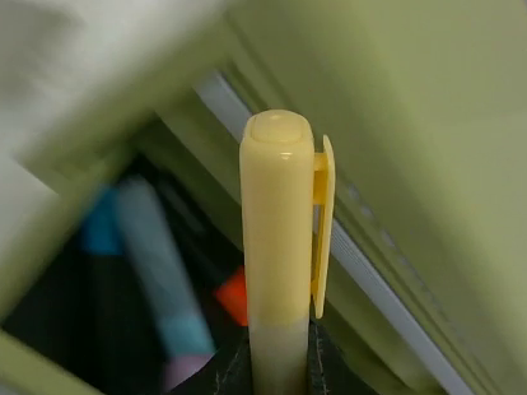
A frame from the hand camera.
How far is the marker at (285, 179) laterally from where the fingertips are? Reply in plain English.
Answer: I'd say 0.3 centimetres right.
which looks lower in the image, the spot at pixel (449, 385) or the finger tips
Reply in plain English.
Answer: In the image, the spot at pixel (449, 385) appears lower than the finger tips.
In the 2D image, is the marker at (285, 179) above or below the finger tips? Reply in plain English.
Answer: The marker at (285, 179) appears above the finger tips in the 2D image.
